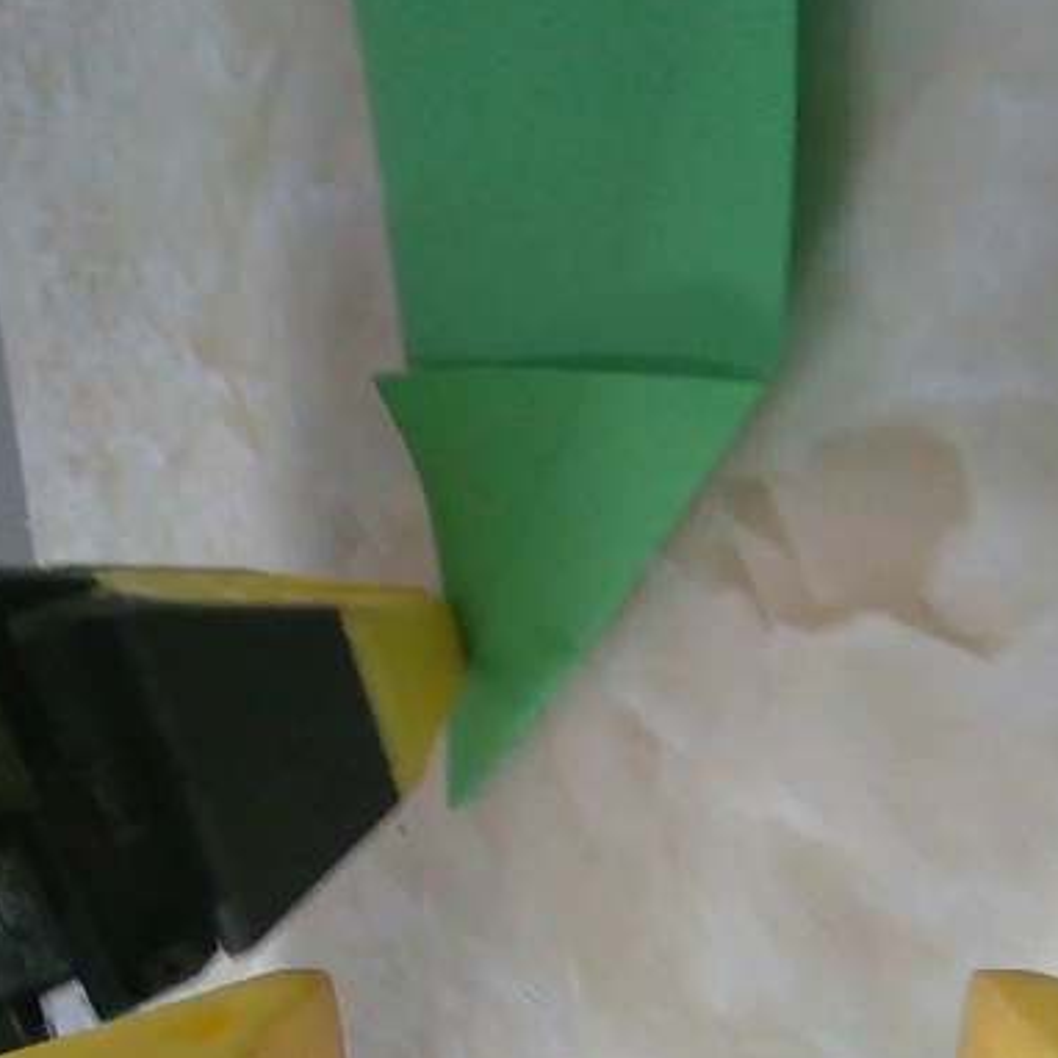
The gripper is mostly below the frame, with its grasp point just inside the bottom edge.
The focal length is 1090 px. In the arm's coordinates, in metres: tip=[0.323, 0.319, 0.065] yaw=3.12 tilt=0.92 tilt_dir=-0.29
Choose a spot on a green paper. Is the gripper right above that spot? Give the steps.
Green paper: pixel (563, 472)
Spot straight below the gripper: (1015, 850)
Gap right in the image ≈ -0.081 m
Gap up in the image ≈ 0.038 m
Image right, in the arm's axes = (cos(yaw), sin(yaw)) = (cos(3.12), sin(3.12)) = (-1.000, 0.022)
Image up, in the arm's axes = (-sin(yaw), cos(yaw)) = (-0.022, -1.000)
Move = gap right × image right + gap up × image up = -0.081 × (-1.000, 0.022) + 0.038 × (-0.022, -1.000) = (0.080, -0.040) m
Target = tip + move = (0.323, 0.319) + (0.080, -0.040) = (0.403, 0.279) m
Length of the move = √(0.080² + (-0.040)²) = 0.089 m
Lined up (within 0.02 m)? 0.089 ≥ 0.02, so no
